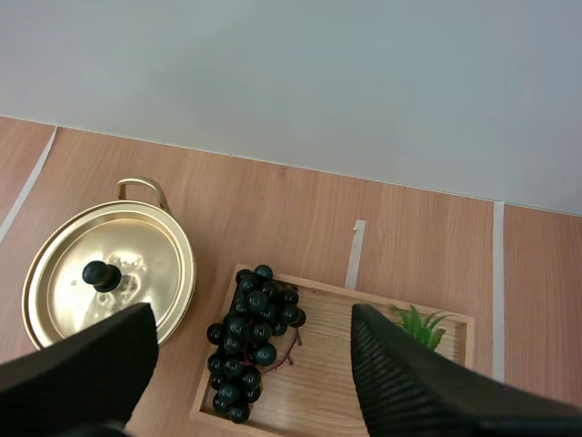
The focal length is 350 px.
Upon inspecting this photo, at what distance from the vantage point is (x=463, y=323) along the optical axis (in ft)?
1.210

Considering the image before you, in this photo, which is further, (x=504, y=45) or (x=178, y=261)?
(x=178, y=261)

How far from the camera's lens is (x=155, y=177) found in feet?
1.575

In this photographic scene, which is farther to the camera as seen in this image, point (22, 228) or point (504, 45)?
point (22, 228)

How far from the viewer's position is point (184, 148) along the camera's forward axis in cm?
49.6

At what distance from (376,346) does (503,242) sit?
0.402 m

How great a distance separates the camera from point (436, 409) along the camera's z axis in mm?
60

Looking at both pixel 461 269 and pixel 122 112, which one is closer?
pixel 461 269

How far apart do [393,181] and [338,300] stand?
17.2 centimetres

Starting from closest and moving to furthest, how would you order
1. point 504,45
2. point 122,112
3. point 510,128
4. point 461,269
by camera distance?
point 504,45 < point 510,128 < point 461,269 < point 122,112

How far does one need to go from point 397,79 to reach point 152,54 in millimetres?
232

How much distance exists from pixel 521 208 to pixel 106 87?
52.1 cm

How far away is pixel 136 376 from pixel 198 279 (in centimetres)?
32.9

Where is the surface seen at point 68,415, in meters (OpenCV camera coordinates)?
(-0.047, 0.040, 0.073)

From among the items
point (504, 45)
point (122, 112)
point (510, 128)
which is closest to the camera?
point (504, 45)

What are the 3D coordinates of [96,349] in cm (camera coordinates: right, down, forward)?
(-4.7, 3.0, 8.3)

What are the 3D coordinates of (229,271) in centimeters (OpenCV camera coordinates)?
(-7.6, 6.0, 42.4)

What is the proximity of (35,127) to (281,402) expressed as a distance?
0.521 meters

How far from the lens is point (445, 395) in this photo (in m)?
0.061

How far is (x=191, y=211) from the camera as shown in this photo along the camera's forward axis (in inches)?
18.01

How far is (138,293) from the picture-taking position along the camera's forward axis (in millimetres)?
342

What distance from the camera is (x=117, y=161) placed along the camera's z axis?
1.615 ft

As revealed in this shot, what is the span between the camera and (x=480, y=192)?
17.02 inches
